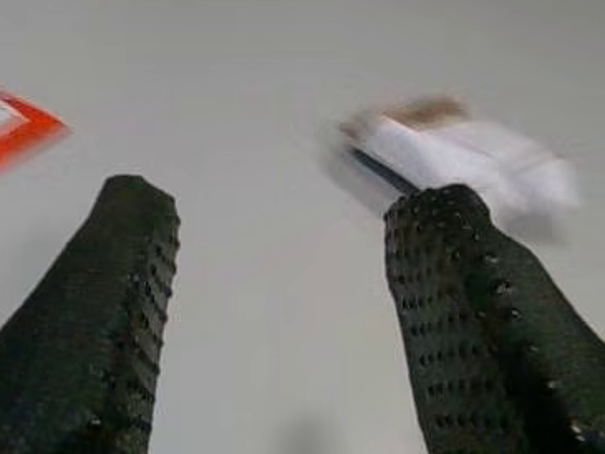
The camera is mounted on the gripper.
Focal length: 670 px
### What distance is there between the white wrapper @ (x=458, y=149) and the surface at (x=403, y=236)? A rough figure will do. Use a full sentence.
The vector from the white wrapper @ (x=458, y=149) to the surface at (x=403, y=236) has a length of 224 mm.

### How far back from the lens is the surface at (x=27, y=350)? A rough figure will do. Use a full sentence.
Looking through the camera, the surface at (x=27, y=350) is about 62 mm away.

### Checking: how far is the surface at (x=19, y=151) from the surface at (x=524, y=198)? A rough figure will do. Use a full sentence.
The real-world distance between the surface at (x=19, y=151) and the surface at (x=524, y=198) is approximately 223 mm.

### Check if the surface at (x=403, y=236) is closer to camera than the white wrapper @ (x=458, y=149). Write 1 for yes and 0 for no.
1

### Is the surface at (x=517, y=275) in front of the surface at (x=524, y=198), as seen from the camera? Write 1 for yes and 0 for no.
1

